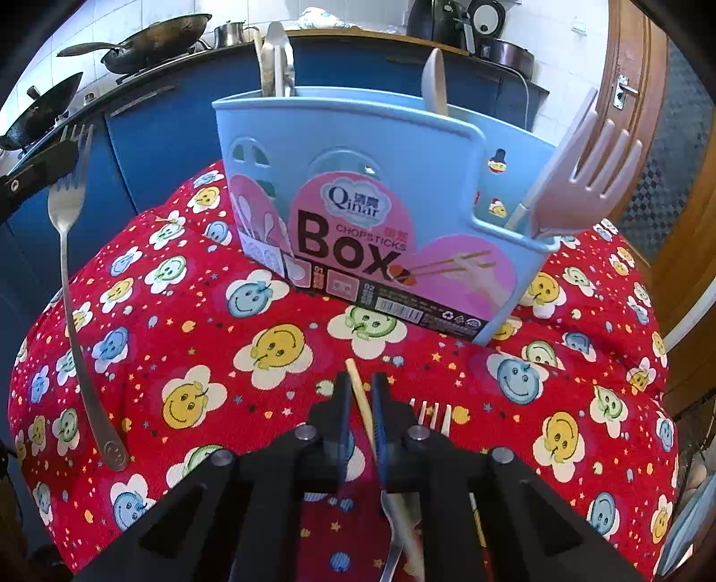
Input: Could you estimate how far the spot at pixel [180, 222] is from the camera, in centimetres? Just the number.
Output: 23.3
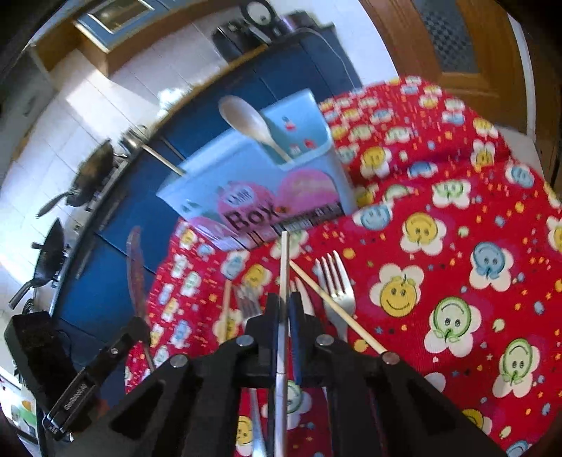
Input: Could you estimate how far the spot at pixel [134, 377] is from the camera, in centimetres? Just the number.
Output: 23.6
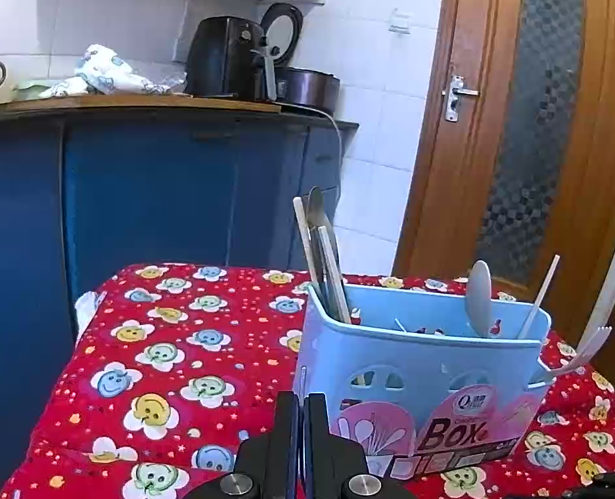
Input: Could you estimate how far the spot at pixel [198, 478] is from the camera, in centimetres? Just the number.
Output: 21.1
